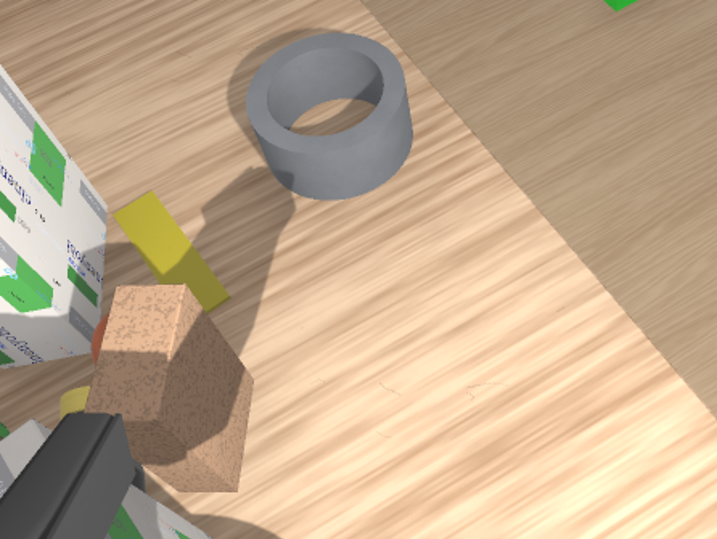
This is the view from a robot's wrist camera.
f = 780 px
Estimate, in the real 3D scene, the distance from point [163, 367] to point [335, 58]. 27.2 centimetres
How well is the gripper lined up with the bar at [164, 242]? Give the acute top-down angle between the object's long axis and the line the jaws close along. 52 degrees
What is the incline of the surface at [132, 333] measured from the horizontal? 0 degrees
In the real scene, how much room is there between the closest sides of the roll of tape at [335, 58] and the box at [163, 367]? 13.1 centimetres
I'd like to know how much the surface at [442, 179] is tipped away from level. 0 degrees
